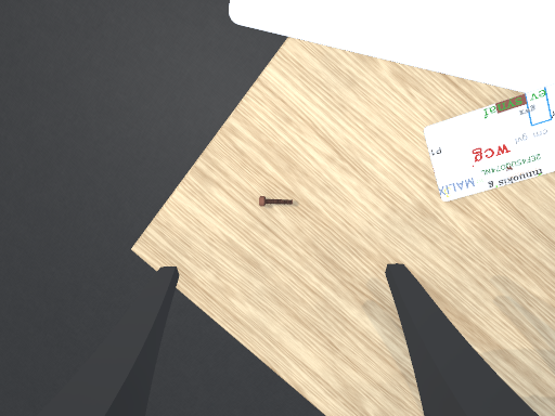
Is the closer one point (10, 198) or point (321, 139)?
point (321, 139)

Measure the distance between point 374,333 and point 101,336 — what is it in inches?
56.34

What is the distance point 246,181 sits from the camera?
238 millimetres

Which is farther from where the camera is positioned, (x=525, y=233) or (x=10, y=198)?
(x=10, y=198)

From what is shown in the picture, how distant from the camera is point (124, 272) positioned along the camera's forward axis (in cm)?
124.2

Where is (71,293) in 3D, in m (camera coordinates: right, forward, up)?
(-0.866, 1.303, -0.357)

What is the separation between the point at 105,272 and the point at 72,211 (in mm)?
273

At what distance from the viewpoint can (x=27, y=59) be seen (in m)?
1.125

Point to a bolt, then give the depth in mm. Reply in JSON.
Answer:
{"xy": [279, 202], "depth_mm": 232}

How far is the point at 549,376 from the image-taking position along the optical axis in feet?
0.760

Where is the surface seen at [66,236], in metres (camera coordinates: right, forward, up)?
(-0.849, 1.251, -0.116)

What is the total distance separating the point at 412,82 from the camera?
20.6 cm

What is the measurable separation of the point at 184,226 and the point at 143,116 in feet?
3.266

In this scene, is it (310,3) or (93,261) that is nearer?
(310,3)

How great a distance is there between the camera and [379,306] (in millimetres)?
241

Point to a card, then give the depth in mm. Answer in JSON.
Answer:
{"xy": [494, 144], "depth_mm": 205}

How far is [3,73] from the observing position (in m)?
1.150

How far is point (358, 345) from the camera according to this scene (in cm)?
25.0

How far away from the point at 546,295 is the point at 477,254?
56mm
